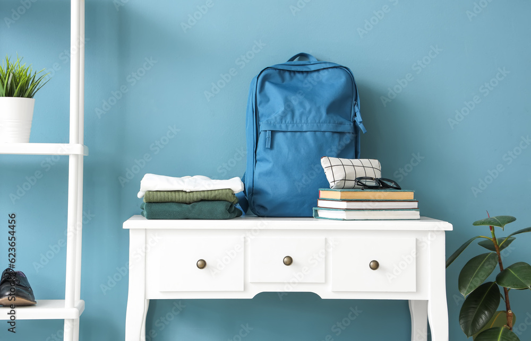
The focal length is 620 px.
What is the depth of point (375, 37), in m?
1.843
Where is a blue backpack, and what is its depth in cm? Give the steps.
Pixel: (297, 132)
Opposite edges: (268, 215), (323, 62)
Apparent size = √((323 - 268)² + (215 - 62)²) = 163 px
Actual size ≈ 43.6 cm
Distance from the camera = focal length · actual size / apparent size = 620 · 43.6 / 163 = 165.8 cm
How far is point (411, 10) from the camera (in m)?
1.848
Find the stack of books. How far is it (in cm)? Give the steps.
Pixel: (366, 204)
Opposite edges: (317, 204), (417, 205)
Apparent size = √((417 - 317)² + (205 - 204)²) = 100 px
Actual size ≈ 24.8 cm
Distance from the camera = focal length · actual size / apparent size = 620 · 24.8 / 100 = 153.8 cm
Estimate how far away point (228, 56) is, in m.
1.825
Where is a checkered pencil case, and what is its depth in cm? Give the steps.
Pixel: (349, 171)
Opposite edges: (324, 172), (381, 168)
Apparent size = √((381 - 324)² + (172 - 168)²) = 57 px
Actual size ≈ 14.6 cm
Distance from the camera = focal length · actual size / apparent size = 620 · 14.6 / 57 = 158.8 cm
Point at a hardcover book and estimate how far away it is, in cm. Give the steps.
Pixel: (366, 213)
Opposite edges: (313, 213), (419, 215)
Apparent size = √((419 - 313)² + (215 - 213)²) = 106 px
Actual size ≈ 26.4 cm
Distance from the camera = focal length · actual size / apparent size = 620 · 26.4 / 106 = 154.4 cm
